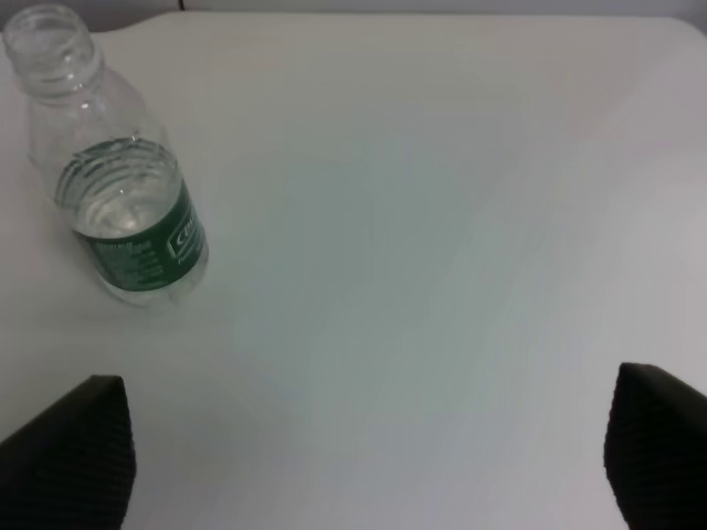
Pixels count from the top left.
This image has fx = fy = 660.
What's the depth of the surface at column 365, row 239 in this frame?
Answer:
Approximately 394 mm
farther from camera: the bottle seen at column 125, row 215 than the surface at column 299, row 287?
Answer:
No
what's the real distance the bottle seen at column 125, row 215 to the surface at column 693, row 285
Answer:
Approximately 308 mm
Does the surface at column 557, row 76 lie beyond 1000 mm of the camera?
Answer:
No
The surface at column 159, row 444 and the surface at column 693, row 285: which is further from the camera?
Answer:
The surface at column 693, row 285
